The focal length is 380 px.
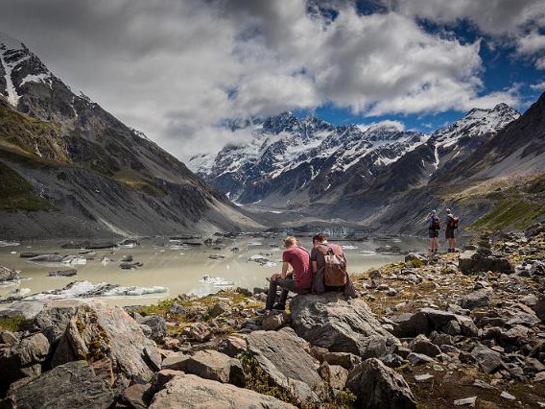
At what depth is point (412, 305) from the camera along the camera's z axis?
607 inches

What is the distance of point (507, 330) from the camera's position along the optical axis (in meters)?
10.7

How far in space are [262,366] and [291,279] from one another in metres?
5.50

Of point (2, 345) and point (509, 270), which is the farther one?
point (509, 270)

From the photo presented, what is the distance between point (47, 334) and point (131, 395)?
364cm

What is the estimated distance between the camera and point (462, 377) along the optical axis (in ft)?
28.9

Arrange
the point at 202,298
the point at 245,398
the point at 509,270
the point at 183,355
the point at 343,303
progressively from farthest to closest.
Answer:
the point at 202,298 → the point at 509,270 → the point at 343,303 → the point at 183,355 → the point at 245,398

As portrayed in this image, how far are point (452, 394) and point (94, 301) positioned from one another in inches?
340

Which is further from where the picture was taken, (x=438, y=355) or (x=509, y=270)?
(x=509, y=270)

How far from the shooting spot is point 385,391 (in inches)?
305

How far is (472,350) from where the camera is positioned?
9954 millimetres

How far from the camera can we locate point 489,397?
7.96m

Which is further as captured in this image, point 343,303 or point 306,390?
point 343,303

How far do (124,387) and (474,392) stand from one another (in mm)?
7332

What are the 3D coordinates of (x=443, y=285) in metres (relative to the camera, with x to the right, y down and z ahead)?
(8.55, 4.07, 19.04)

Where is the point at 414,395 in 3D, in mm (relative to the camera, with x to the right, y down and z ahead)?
(3099, 4151, 8286)

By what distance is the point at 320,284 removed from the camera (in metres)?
12.4

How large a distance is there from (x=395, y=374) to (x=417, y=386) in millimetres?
990

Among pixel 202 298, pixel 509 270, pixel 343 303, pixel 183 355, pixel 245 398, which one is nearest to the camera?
pixel 245 398

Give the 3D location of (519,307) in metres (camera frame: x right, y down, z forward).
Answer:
(8.19, 3.43, 12.64)

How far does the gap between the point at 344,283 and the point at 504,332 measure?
4545 mm

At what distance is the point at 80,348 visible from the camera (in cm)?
813

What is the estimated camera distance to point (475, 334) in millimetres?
11035
